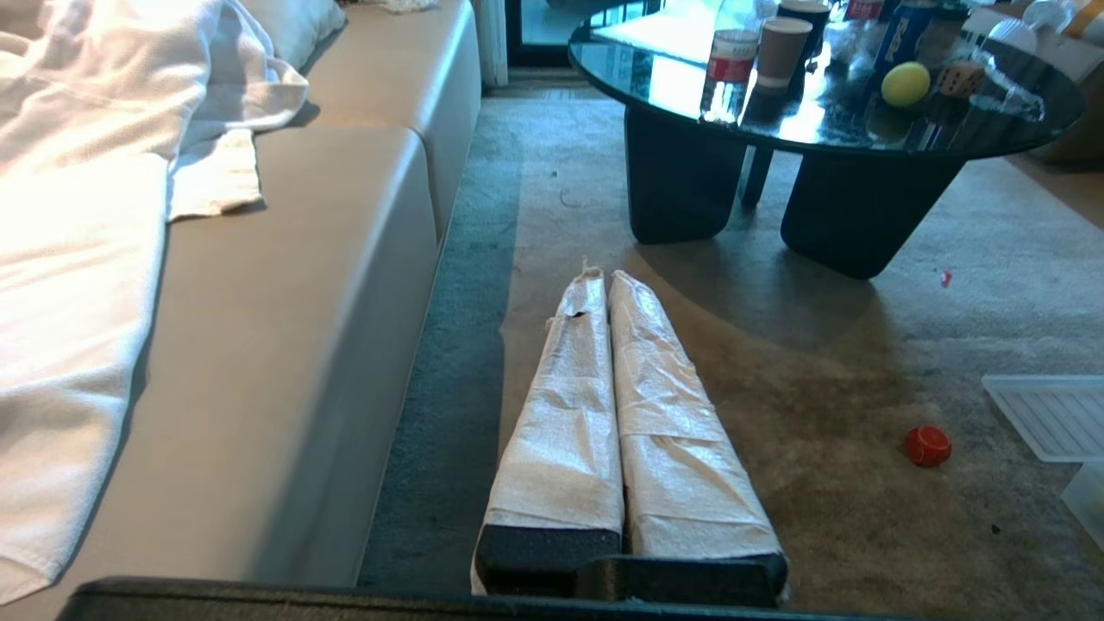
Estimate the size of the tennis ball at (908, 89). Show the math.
Actual size ~ 6.7 cm
Opposite edges: (896, 66), (915, 103)
Size in pixels = sqrt((915 - 896)**2 + (103 - 66)**2) = 42 px
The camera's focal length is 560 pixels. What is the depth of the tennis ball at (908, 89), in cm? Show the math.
Depth = focal length * actual size / size in pixels = 560 * 6.7 / 42 = 89.3 cm
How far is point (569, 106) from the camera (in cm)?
202.8
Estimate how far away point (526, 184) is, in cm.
160.3
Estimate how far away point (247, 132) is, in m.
0.77
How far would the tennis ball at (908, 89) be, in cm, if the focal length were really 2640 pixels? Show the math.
Depth = focal length * actual size / size in pixels = 2640 * 6.7 / 42 = 421.1 cm
